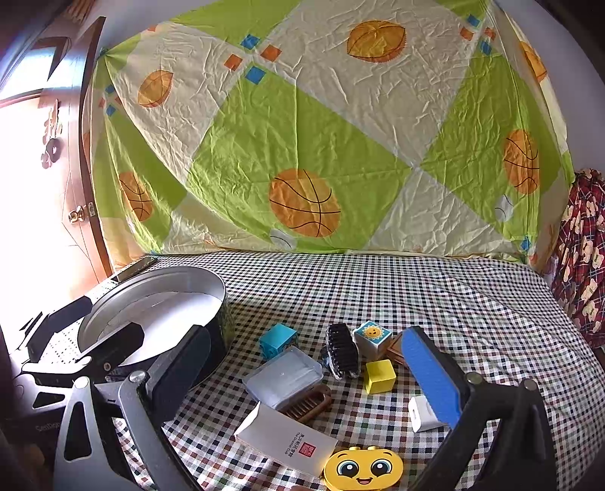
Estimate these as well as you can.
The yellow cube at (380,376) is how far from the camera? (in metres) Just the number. 0.213
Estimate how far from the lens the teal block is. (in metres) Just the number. 0.268
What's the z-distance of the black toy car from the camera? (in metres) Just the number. 0.234
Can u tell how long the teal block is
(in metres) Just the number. 0.049
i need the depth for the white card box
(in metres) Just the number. 0.146
